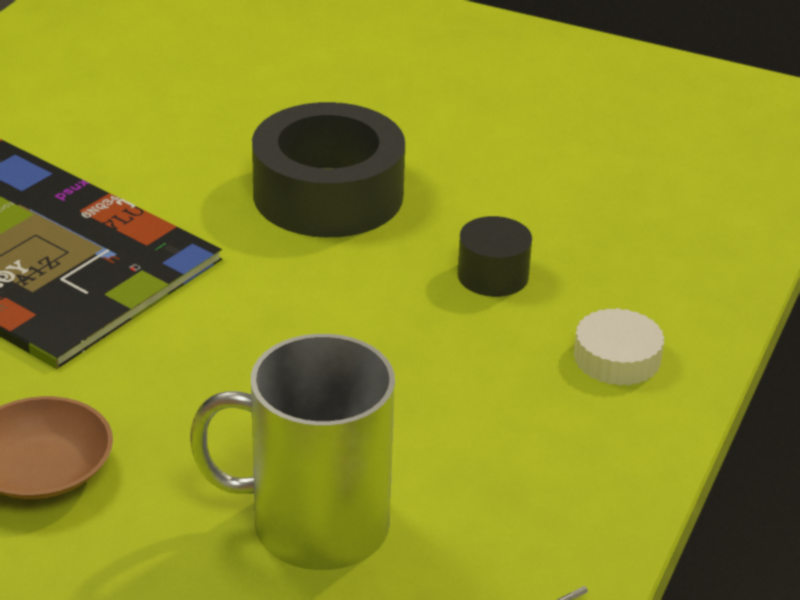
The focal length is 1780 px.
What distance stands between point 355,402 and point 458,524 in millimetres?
98

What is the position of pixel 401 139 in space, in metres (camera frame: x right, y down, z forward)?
(0.001, -0.121, 1.336)

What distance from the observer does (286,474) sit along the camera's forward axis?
100.2 cm

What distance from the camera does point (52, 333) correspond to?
1.197 metres

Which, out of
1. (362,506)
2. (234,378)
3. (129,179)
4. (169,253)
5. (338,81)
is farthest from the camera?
(338,81)

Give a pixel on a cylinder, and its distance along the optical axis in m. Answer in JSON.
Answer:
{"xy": [494, 256], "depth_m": 1.241}

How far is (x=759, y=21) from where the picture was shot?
136.78 inches

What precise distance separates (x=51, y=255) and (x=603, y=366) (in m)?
0.401

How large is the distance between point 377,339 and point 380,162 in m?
0.157

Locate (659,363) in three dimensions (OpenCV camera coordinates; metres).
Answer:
(0.175, 0.043, 1.200)

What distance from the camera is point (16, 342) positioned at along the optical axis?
1198 mm

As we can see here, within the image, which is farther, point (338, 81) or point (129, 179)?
point (338, 81)

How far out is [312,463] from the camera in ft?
3.252

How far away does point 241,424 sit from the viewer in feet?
3.750

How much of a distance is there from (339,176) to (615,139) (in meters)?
0.264

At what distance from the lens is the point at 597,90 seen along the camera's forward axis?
1.499 m

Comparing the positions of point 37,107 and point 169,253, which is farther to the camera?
point 37,107

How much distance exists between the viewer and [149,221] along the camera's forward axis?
1307mm
